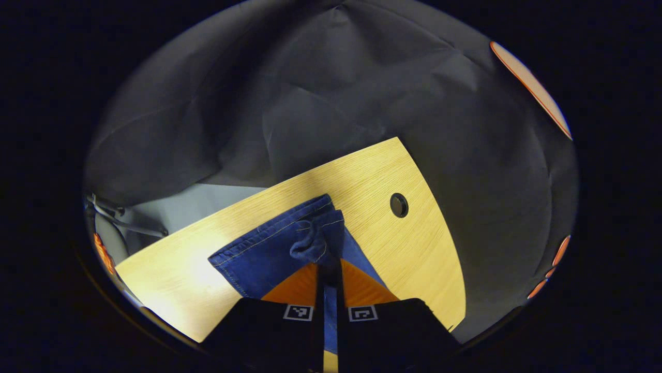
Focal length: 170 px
Operator: Need depth of the surface at (437, 147) from the camera. Answer in centimeters. A rough figure will do. Tell me briefly.
Robot: 33 centimetres from the camera.
Operator: What's the depth of the surface at (362, 231) in this frame in centimeters? A rough figure will do. Tell me briefly.
Robot: Depth: 28 centimetres.
Operator: am i right that the surface at (459, 257) is further from camera than the surface at (310, 161)
Robot: nope
